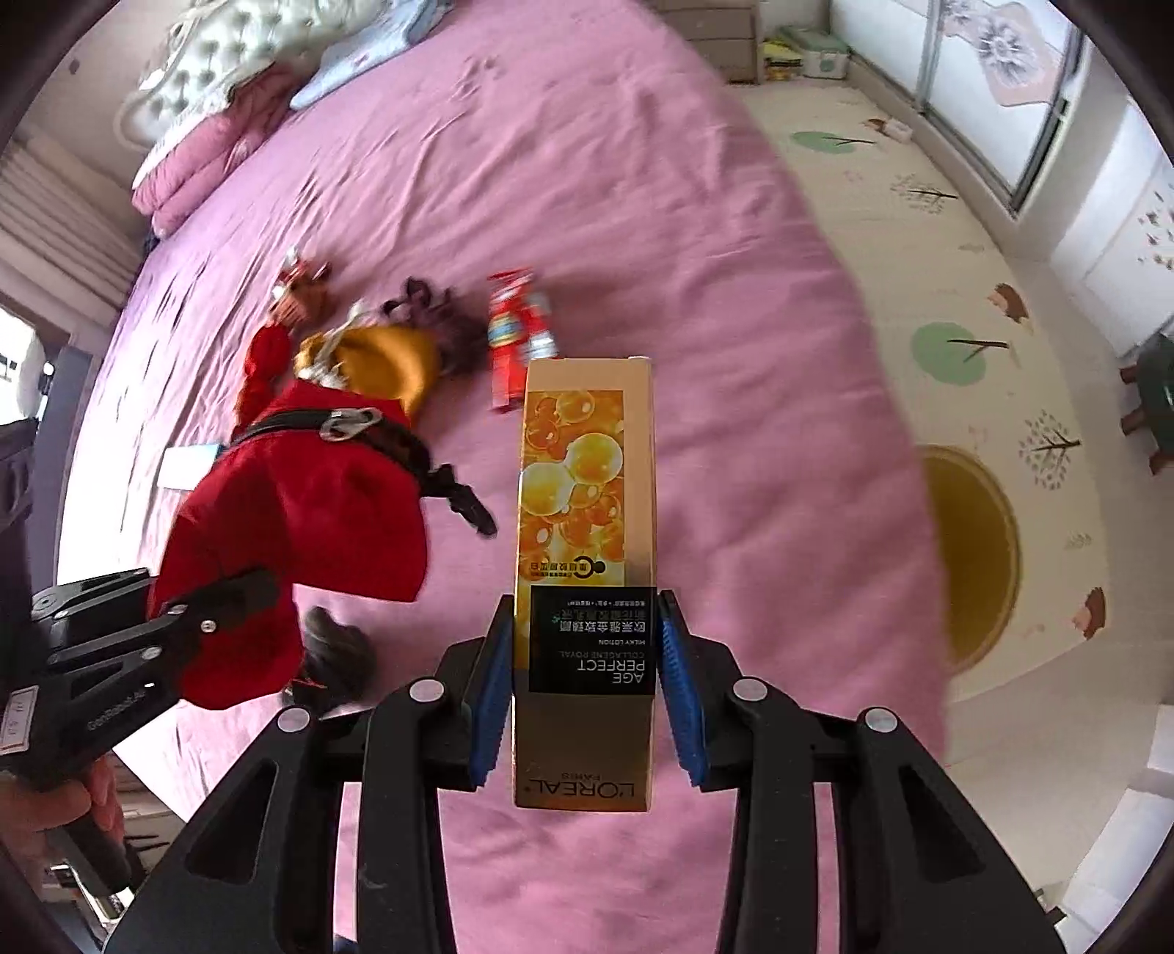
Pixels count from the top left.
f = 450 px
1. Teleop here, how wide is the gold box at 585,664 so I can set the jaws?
about 34 millimeters
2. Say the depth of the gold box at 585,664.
about 102 millimeters
